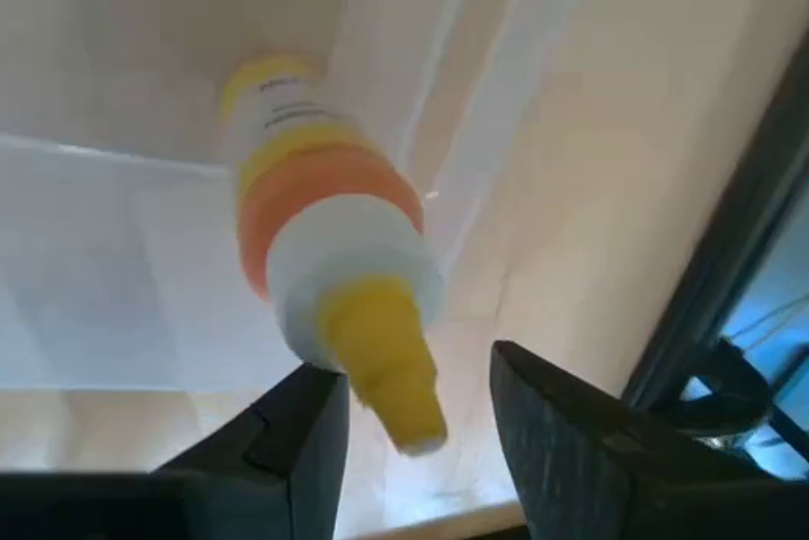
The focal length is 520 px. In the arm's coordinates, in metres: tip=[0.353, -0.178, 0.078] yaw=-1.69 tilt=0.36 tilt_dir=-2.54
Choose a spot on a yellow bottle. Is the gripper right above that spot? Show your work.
Yellow bottle: pixel (325, 247)
Spot straight below the gripper: (332, 189)
Offset right in the image: about -0.018 m
Offset up in the image: about 0.036 m, after correcting for the viewing angle (in raw pixels, the point is below the landing spot)
Image right, in the arm's axes = (cos(yaw), sin(yaw)) = (cos(-1.69), sin(-1.69)) = (-0.119, -0.993)
Image up, in the arm's axes = (-sin(yaw), cos(yaw)) = (0.993, -0.119)
Move = offset right * image right + offset up * image up = -0.018 * (-0.119, -0.993) + 0.036 * (0.993, -0.119) = (0.038, 0.014) m
Goal = tip + move = (0.353, -0.178) + (0.038, 0.014) = (0.391, -0.164) m
Length of the move = sqrt(0.038^2 + 0.014^2) = 0.040 m
Lined up (within 0.02 m)? 0.040 >= 0.02, so no
